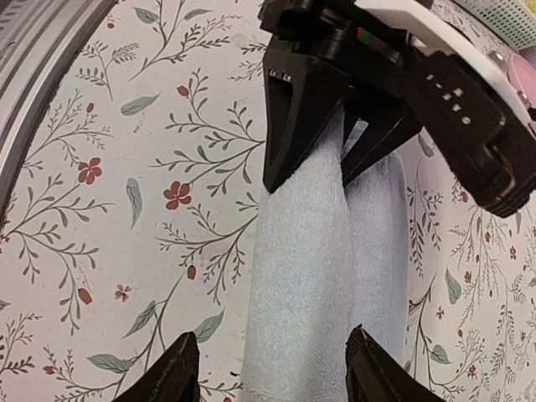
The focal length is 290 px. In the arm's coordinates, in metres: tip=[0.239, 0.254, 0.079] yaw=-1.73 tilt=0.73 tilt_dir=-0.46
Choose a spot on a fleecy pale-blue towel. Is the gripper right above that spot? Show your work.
Fleecy pale-blue towel: at (310, 277)
Going straight down, the gripper lands at: (252, 327)
Offset right in the picture ≈ 0.025 m
Offset up in the picture ≈ 0.023 m
Picture right, in the arm's axes = (cos(yaw), sin(yaw)) = (cos(-1.73), sin(-1.73)) = (-0.159, -0.987)
Picture up, in the arm's axes = (-sin(yaw), cos(yaw)) = (0.987, -0.159)
Move = offset right × picture right + offset up × picture up = 0.025 × (-0.159, -0.987) + 0.023 × (0.987, -0.159) = (0.019, -0.028) m
Target = tip + move = (0.239, 0.254) + (0.019, -0.028) = (0.258, 0.226) m
Length of the move = √(0.019² + (-0.028)²) = 0.034 m
Lined up (within 0.02 m)? 0.034 ≥ 0.02, so no
